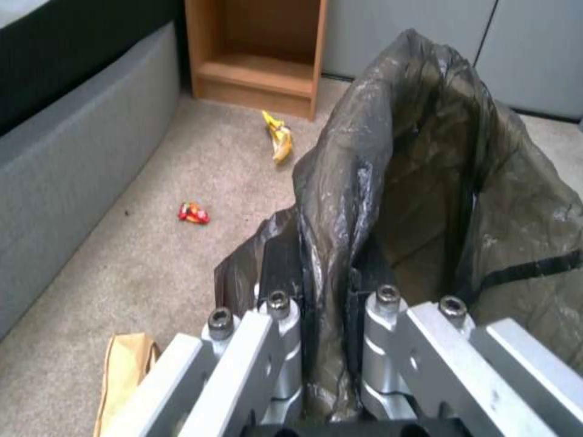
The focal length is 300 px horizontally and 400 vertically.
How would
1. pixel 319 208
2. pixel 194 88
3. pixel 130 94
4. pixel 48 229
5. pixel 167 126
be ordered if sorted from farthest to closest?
pixel 194 88, pixel 167 126, pixel 130 94, pixel 48 229, pixel 319 208

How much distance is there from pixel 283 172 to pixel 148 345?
43.2cm

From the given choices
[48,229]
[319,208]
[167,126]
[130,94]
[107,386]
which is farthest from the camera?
[167,126]

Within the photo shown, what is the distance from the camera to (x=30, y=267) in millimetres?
420

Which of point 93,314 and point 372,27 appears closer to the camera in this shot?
point 93,314

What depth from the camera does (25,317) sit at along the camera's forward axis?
42.8 centimetres

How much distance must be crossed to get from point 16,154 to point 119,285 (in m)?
0.19

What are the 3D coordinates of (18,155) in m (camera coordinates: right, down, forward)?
(-0.348, -0.064, 0.378)

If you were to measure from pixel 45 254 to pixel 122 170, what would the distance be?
0.20m

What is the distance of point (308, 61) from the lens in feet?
3.35

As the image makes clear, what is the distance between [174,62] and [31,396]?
639 millimetres

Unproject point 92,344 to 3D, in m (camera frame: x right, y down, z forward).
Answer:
(-0.279, 0.130, 0.416)

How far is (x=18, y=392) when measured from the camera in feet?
1.21

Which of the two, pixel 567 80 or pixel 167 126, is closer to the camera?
pixel 167 126

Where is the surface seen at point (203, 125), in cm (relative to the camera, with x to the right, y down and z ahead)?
(-24.0, -19.8, 82.1)

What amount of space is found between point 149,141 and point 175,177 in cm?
9.6

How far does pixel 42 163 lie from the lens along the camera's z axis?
1.346 feet

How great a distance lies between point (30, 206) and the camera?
402mm

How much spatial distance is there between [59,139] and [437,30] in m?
1.04

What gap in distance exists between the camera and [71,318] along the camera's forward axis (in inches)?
17.15

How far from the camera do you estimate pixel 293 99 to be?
881 mm

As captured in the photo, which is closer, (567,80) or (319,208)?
(319,208)

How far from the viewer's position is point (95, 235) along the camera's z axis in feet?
1.76
